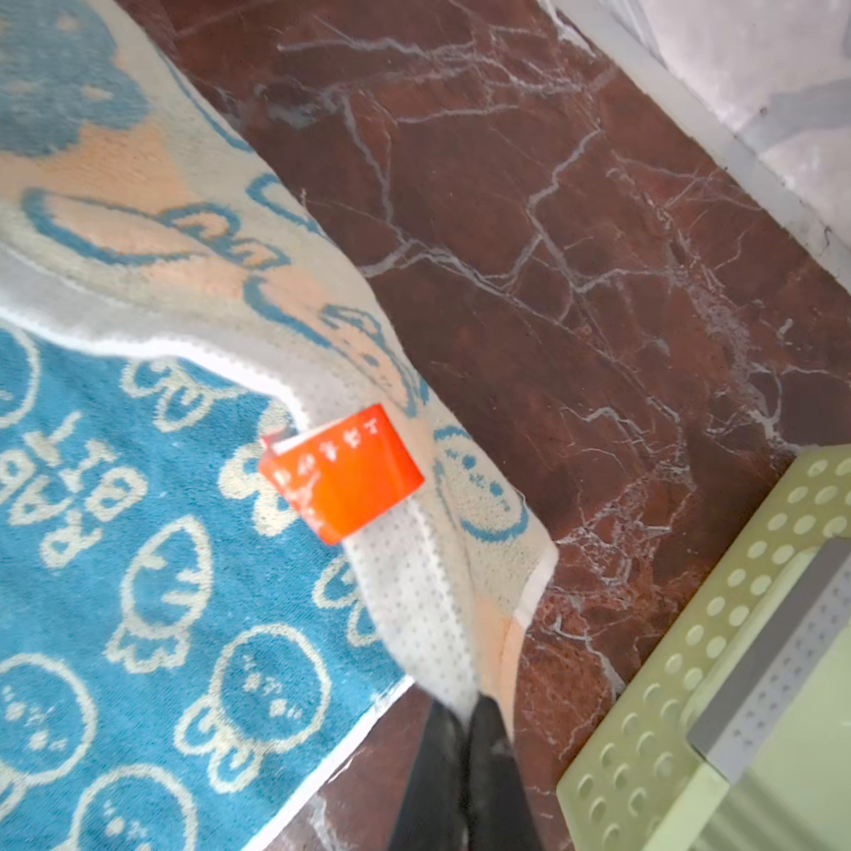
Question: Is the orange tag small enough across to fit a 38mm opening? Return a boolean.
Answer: True

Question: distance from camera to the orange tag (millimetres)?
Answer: 82mm.

